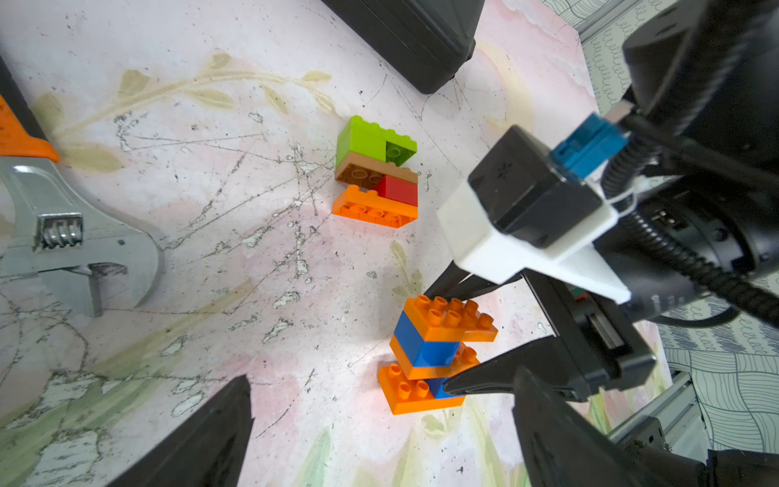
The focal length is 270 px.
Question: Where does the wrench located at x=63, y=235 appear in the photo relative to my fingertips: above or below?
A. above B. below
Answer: A

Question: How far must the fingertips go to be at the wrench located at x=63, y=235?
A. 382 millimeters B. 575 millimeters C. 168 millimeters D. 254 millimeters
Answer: C

